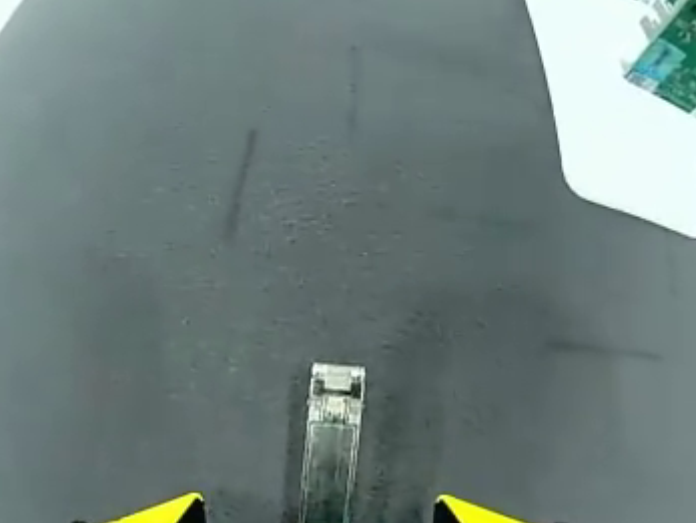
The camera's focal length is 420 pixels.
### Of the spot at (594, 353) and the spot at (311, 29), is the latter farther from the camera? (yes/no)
Yes.

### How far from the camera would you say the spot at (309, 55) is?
The camera is 15.5 cm from the spot at (309, 55).

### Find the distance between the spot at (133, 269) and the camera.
I'd say 12.4 cm.

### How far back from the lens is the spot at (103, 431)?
I'd say 10.7 cm.

